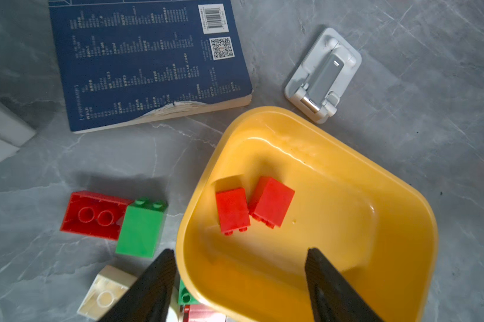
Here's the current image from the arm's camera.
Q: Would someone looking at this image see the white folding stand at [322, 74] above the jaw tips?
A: Yes.
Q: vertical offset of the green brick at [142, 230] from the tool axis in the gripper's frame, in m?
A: Down: 0.050m.
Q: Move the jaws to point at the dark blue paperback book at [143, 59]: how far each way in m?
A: Left: 0.103m; up: 0.074m.
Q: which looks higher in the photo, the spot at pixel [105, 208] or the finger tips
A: The spot at pixel [105, 208].
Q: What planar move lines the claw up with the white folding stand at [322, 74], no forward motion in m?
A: Right: 0.095m; up: 0.057m.
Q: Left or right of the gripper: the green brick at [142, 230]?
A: Left.
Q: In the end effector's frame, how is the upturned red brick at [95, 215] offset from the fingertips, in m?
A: Left: 0.132m; down: 0.041m; forward: 0.071m.
